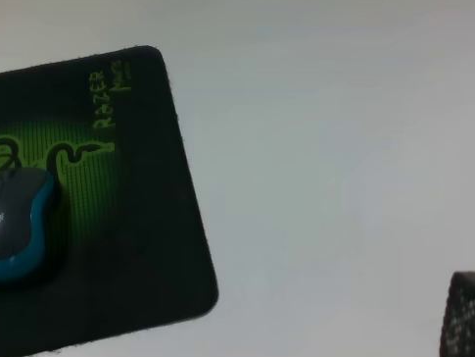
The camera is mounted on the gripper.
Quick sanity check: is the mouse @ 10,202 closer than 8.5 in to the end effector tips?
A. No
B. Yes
A
